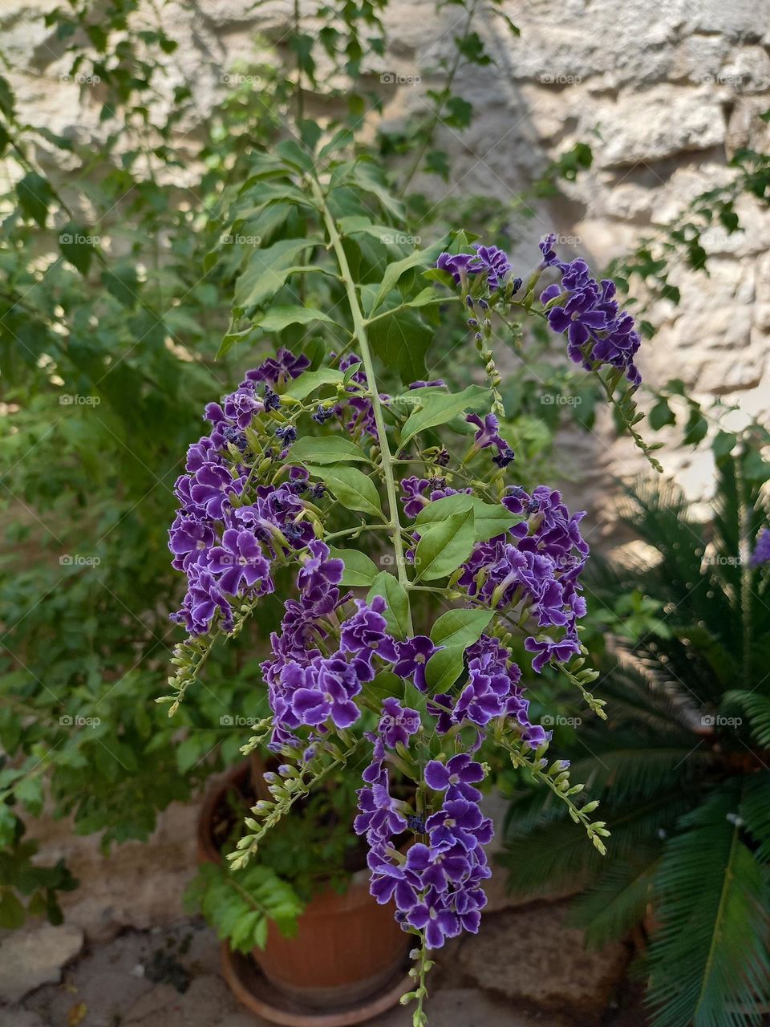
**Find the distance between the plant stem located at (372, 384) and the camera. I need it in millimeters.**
337mm

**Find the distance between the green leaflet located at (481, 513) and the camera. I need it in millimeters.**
320mm

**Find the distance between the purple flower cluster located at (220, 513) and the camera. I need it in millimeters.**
318mm

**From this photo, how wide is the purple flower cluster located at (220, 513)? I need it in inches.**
1.5in

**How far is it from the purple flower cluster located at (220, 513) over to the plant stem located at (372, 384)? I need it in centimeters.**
6.0cm

